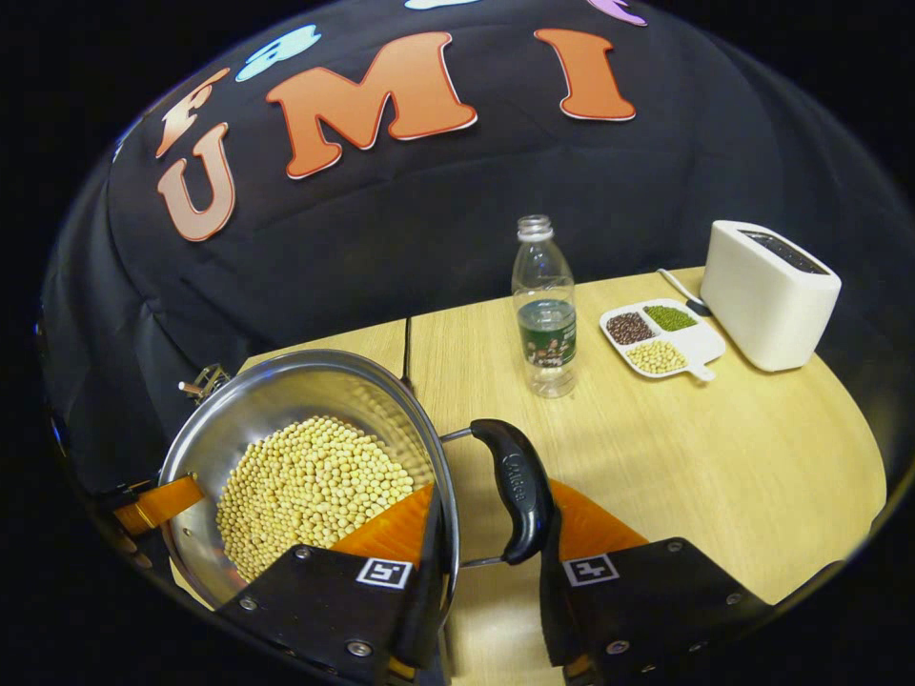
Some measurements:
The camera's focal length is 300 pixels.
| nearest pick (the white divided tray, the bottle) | The bottle |
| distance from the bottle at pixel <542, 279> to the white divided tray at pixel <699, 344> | 26.1 centimeters |
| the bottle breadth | 5.5 centimeters |
